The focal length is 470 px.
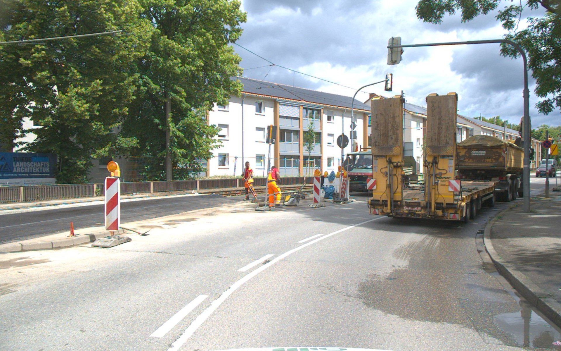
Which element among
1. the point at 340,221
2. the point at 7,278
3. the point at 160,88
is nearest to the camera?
the point at 7,278

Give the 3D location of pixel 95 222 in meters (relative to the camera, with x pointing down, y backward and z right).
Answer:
(1.30, -12.88, -5.17)

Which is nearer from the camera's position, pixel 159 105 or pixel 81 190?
pixel 81 190

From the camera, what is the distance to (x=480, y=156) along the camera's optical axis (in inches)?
874

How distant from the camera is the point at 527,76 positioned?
15.9 m

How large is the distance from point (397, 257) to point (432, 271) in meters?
1.09

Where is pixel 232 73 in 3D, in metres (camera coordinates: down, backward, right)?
(-6.76, -33.73, -3.77)

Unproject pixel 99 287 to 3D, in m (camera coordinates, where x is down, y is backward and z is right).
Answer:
(1.41, -6.11, -2.40)

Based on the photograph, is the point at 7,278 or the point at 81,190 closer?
the point at 7,278

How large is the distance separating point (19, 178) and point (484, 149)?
74.9ft

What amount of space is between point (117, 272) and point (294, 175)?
113 ft

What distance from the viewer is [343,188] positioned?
22.5 meters

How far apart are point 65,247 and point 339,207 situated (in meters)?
11.9

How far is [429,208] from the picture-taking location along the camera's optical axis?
12.6 m

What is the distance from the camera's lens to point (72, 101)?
22161 millimetres

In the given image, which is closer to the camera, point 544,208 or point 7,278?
point 7,278

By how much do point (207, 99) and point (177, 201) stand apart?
1613 centimetres

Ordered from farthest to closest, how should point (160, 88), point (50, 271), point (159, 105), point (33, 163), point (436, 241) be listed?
1. point (159, 105)
2. point (160, 88)
3. point (33, 163)
4. point (436, 241)
5. point (50, 271)

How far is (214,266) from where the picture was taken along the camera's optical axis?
7569 millimetres

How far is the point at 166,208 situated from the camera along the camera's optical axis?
1684 centimetres

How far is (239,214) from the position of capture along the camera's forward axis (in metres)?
15.3

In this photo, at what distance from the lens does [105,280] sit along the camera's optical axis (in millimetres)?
6510

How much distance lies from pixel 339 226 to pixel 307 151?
3960 centimetres
